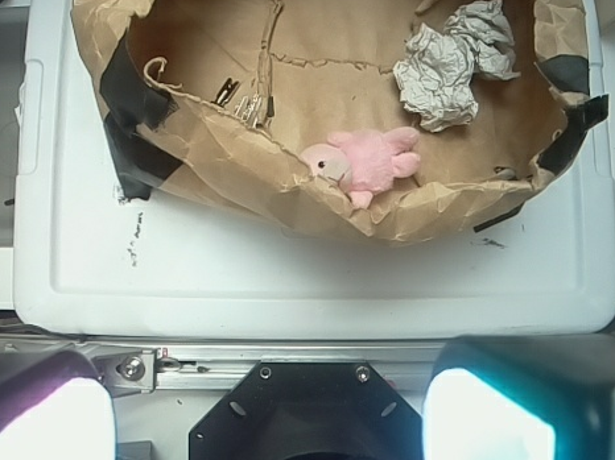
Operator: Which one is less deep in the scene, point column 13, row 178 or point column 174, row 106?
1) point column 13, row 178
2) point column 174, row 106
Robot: 2
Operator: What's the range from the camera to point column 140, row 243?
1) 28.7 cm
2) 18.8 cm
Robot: 1
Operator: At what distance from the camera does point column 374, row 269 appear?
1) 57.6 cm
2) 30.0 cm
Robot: 2
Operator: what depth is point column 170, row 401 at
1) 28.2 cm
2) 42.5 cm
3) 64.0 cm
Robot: 1
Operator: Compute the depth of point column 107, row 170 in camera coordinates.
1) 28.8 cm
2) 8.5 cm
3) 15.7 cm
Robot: 1
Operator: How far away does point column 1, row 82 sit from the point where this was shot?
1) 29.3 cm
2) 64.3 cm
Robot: 1
